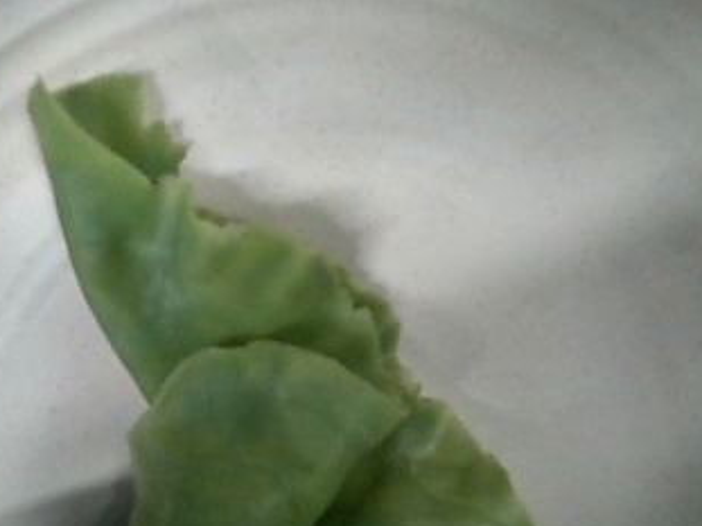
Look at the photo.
> What's the camera depth reading for the point at (648, 195)?
Approx. 13.4 centimeters.
> 20 centimeters — is the point at (294, 378) closer than that to the camera?
Yes.
> Please tell me the depth of the point at (633, 348) as seen from the camera.
Approx. 14.2 centimeters.
> How far does the point at (375, 242) lie from the point of view of this shot?
Approx. 13.6 centimeters.
> Estimate depth: the point at (499, 224).
Approx. 13.6 centimeters.
